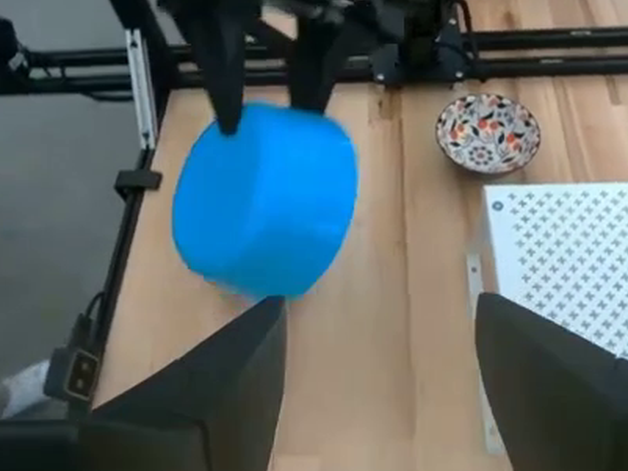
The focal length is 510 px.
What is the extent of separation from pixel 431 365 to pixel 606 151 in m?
0.358

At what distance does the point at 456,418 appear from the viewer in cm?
49.4

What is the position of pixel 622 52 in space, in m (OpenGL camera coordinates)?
(0.435, 0.258, -0.686)

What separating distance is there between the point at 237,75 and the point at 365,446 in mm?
379

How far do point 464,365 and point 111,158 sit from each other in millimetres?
1637

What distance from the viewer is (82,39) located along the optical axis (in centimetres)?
213.7

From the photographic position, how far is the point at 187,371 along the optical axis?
71 mm

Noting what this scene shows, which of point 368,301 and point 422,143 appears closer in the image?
point 368,301

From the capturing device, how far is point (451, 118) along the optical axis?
0.618 meters

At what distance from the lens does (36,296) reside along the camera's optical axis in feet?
5.304

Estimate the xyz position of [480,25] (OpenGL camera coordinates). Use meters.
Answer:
(0.250, 0.316, -0.745)

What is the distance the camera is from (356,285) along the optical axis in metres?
0.573

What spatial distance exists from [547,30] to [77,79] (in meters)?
0.701

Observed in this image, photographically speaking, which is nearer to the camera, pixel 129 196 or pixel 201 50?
pixel 201 50

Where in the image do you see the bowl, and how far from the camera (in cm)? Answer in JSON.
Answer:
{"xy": [267, 201], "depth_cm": 23.6}

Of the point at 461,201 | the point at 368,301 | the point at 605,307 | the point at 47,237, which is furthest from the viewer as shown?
the point at 47,237

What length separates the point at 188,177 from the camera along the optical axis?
0.295 m

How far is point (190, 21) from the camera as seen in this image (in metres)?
0.268
